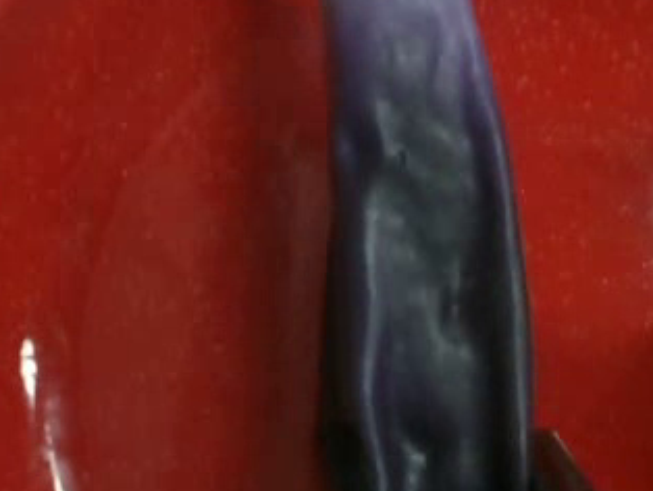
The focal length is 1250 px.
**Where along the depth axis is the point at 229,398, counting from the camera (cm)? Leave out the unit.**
22.2

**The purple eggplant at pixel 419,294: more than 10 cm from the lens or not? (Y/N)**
Y

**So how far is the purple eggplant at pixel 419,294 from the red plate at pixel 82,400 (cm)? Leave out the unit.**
7.6

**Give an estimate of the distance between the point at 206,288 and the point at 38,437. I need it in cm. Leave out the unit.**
4.0

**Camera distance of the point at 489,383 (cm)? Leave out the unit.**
17.3

